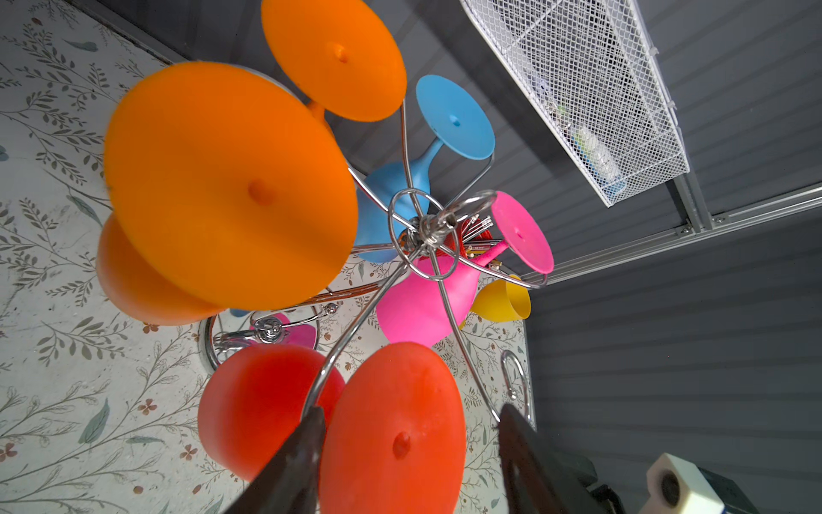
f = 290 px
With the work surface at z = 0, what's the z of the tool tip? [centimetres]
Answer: 35.1
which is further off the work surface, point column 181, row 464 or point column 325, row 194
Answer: point column 325, row 194
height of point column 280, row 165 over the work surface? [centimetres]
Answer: 34.0
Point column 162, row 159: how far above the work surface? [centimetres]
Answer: 34.0
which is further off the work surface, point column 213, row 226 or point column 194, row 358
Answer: point column 213, row 226
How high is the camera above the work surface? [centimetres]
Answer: 43.2
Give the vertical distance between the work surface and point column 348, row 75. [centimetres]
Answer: 33.6
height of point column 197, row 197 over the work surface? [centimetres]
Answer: 33.8
